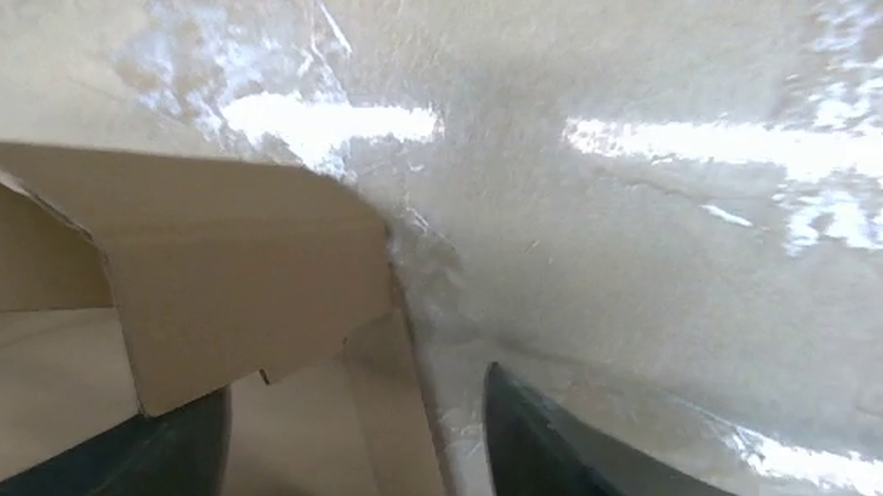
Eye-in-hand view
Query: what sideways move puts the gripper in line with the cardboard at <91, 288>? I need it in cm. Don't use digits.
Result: Left five centimetres.
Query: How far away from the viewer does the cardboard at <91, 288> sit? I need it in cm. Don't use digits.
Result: Thirteen centimetres.
